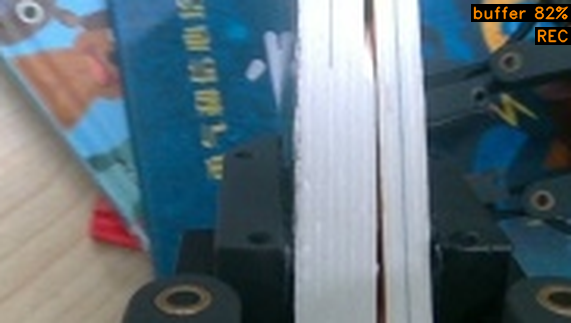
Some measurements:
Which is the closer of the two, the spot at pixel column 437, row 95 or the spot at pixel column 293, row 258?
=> the spot at pixel column 293, row 258
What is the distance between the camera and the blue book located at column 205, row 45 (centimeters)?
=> 19.5 cm
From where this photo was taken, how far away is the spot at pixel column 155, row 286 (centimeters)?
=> 7.8 cm
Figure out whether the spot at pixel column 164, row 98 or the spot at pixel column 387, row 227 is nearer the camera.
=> the spot at pixel column 387, row 227
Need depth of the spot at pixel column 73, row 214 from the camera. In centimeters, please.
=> 20.2 cm
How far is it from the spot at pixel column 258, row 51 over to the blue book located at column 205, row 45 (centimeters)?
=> 1.6 cm
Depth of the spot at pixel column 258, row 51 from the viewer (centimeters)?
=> 20.1 cm
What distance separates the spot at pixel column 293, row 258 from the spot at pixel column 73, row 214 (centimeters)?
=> 13.5 cm
